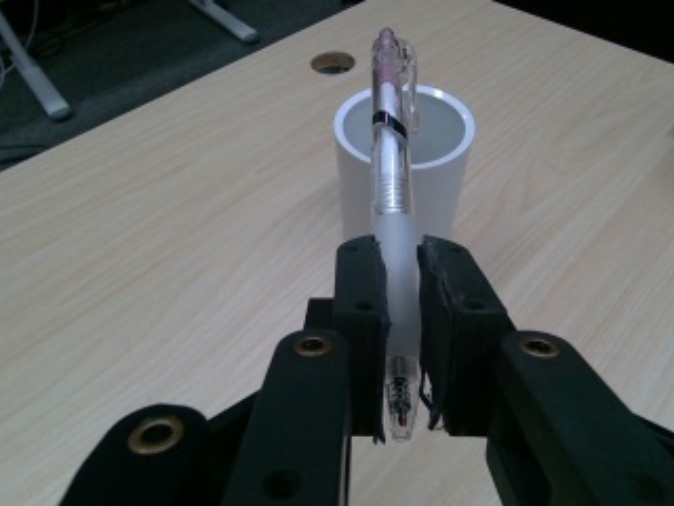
What distance is there between the surface at (378, 161) and the pen at (392, 159)?
0.5 cm
Compare the depth of the surface at (413, 361) and the pen at (392, 159); which is closer to the camera?
a: the surface at (413, 361)
b: the pen at (392, 159)
a: the surface at (413, 361)
What's the camera depth reading for the surface at (493, 161)?
a: 39.3 cm
b: 143.0 cm
c: 272.7 cm
d: 75.0 cm
a: 39.3 cm
Please tell me the depth of the surface at (390, 195) as seen from the camera.
a: 11.7 cm
b: 18.0 cm
a: 11.7 cm
which is deeper the surface at (38, 119) or the surface at (456, 159)
a: the surface at (456, 159)
b: the surface at (38, 119)
b: the surface at (38, 119)
From where the camera sits, does the surface at (378, 161) lie nearer than the surface at (453, 220)?
a: Yes
b: No
a: Yes
I need the actual distance from the surface at (493, 161) to the surface at (453, 220), not the on-screen one.
a: 10.8 cm
b: 4.9 cm
c: 7.3 cm
a: 10.8 cm
